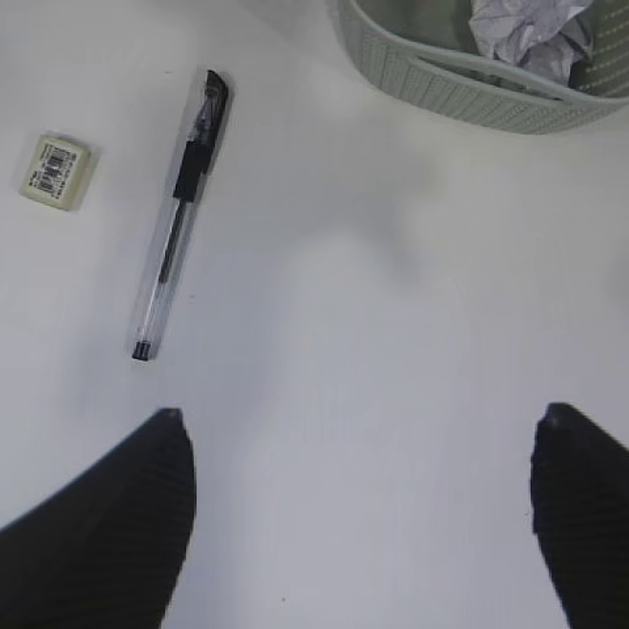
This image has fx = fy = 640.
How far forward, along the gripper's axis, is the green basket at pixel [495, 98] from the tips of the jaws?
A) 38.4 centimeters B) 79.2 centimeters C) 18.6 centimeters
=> C)
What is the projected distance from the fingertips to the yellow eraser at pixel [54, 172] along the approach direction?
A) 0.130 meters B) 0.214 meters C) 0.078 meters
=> B)
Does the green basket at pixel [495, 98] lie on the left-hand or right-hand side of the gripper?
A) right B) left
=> A)
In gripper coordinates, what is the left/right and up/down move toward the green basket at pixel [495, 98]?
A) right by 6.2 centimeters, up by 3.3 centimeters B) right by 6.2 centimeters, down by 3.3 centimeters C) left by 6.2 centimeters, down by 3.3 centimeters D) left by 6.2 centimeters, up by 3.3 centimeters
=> A)
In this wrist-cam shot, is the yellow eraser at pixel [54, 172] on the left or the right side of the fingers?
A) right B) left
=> B)
